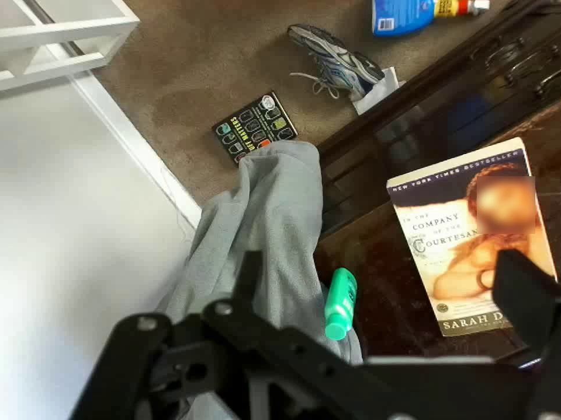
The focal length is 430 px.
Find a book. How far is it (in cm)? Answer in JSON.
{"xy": [465, 203], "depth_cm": 43.1}
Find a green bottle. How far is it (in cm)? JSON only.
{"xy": [343, 287], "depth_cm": 48.5}
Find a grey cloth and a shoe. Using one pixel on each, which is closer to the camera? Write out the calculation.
Grey cloth: at (263, 217), depth ≈ 53.4 cm
Shoe: at (351, 73), depth ≈ 103.4 cm
Depths: 53.4 < 103.4
Closer to the camera: grey cloth
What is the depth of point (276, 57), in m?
1.10
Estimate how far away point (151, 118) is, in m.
1.24
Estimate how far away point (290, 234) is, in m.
0.51
